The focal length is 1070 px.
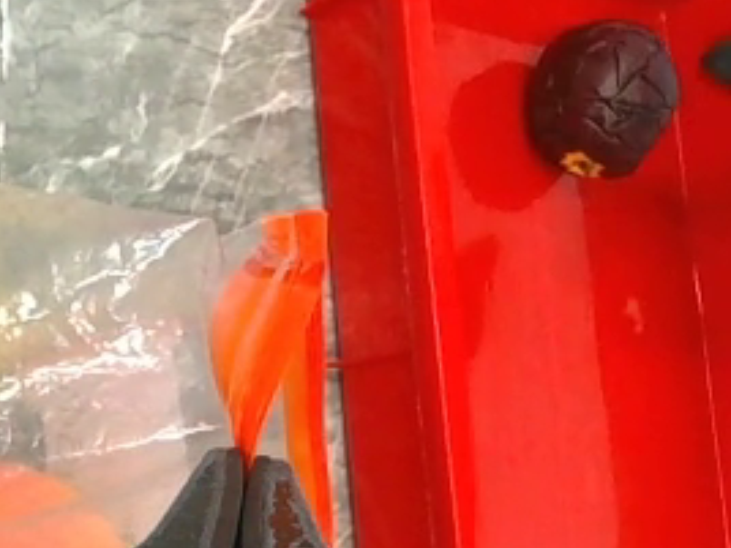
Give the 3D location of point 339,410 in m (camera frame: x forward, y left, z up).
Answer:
(0.425, 0.011, -0.055)

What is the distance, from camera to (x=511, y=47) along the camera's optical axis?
53.0 cm

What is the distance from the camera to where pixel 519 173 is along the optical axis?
20.36 inches

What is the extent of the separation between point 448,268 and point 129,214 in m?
0.115

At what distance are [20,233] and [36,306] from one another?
0.99 inches

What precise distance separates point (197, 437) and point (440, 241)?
0.112 metres

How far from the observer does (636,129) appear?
503 millimetres

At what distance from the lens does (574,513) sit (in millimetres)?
498

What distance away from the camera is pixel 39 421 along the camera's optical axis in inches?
13.54

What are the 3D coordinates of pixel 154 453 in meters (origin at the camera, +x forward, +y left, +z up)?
(0.369, 0.075, -0.064)

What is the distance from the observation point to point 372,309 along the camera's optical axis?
15.96 inches

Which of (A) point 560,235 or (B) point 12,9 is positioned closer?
(B) point 12,9

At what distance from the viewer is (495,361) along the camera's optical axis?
19.01 inches

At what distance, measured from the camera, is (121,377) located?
1.202ft

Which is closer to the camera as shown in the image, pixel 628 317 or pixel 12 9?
pixel 12 9

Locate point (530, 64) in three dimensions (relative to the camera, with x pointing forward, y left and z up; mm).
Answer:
(537, -80, 102)

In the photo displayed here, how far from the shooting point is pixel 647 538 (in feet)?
1.739

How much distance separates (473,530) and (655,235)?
10.61 inches

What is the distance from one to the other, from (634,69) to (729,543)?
0.256m

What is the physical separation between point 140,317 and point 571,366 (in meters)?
0.228
